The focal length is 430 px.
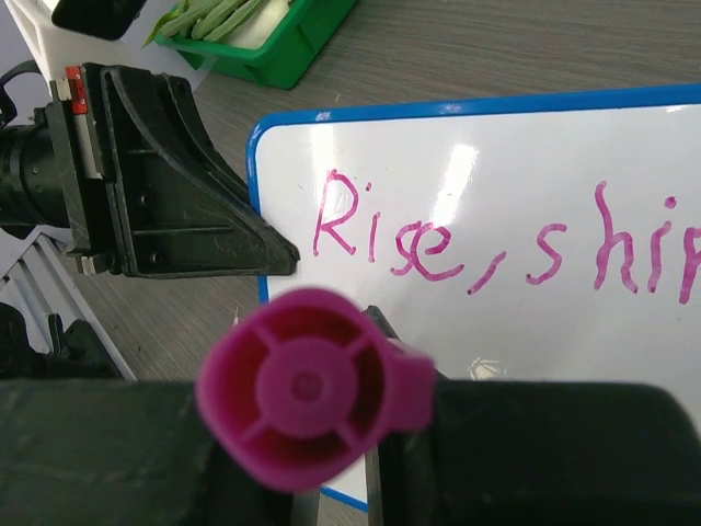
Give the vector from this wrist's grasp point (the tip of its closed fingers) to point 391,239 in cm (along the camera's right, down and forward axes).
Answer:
(2.0, -2.8, 3.5)

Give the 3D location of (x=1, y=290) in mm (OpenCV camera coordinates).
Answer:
(-459, 37, 555)

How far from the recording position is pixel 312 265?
208 mm

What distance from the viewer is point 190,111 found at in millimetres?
230

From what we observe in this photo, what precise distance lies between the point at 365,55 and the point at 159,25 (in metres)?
0.251

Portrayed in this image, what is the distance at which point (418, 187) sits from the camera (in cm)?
17.3

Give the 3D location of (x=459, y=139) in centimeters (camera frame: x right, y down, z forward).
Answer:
(4.1, -4.6, 16.1)

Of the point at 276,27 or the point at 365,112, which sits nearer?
the point at 365,112

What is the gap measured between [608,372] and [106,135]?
0.757 ft

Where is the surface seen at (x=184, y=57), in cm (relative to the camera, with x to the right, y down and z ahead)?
(-21.9, -26.8, 55.6)

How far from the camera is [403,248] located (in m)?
0.182

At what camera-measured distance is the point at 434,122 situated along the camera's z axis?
165 mm

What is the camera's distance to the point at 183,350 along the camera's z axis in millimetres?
377

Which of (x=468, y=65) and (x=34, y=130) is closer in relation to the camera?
(x=34, y=130)

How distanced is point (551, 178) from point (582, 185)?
10mm

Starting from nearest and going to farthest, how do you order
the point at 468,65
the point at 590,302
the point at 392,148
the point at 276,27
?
the point at 590,302 → the point at 392,148 → the point at 468,65 → the point at 276,27

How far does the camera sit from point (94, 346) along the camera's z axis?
1.369 ft

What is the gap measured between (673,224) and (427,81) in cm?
30.0

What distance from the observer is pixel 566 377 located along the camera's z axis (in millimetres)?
159

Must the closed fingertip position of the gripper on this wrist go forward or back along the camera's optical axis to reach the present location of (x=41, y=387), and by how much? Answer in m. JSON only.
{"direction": "back", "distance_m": 0.115}

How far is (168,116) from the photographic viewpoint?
0.220 meters

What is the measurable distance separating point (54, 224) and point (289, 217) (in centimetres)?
13.2

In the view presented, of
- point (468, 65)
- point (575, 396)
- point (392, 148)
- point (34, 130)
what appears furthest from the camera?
point (468, 65)

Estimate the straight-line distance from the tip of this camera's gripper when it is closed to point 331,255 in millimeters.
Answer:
57

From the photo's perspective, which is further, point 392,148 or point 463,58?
point 463,58

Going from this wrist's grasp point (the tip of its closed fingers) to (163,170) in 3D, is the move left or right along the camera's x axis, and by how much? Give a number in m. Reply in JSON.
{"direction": "left", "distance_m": 0.089}

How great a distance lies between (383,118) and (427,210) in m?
0.041
